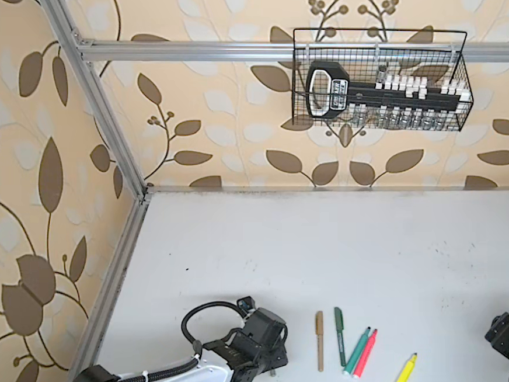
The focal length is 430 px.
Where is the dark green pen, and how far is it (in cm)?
(338, 319), 96.6 cm
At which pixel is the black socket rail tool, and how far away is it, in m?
(330, 93), 0.852 m
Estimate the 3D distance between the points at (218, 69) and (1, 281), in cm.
60.5
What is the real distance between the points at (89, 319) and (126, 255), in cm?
18.2
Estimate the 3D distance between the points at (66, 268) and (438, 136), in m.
0.95
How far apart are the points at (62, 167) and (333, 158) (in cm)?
64.4
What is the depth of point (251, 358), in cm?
69.8
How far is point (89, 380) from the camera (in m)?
0.47
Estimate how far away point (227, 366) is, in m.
0.62
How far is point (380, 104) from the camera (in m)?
0.87
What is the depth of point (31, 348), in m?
0.82
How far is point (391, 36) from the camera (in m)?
0.92
